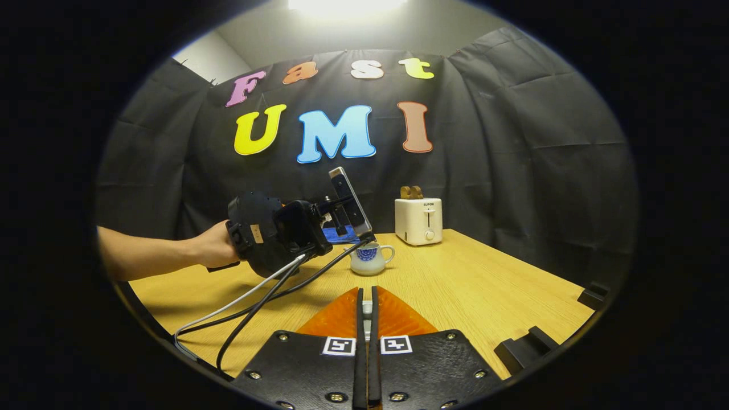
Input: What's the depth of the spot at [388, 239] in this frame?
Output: 0.67 meters
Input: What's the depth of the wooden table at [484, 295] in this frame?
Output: 0.22 meters
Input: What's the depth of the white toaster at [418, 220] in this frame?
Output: 0.54 meters
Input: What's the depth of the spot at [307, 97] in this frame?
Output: 0.74 meters
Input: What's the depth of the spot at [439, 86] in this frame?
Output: 0.75 meters
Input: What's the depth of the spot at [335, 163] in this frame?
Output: 0.75 meters
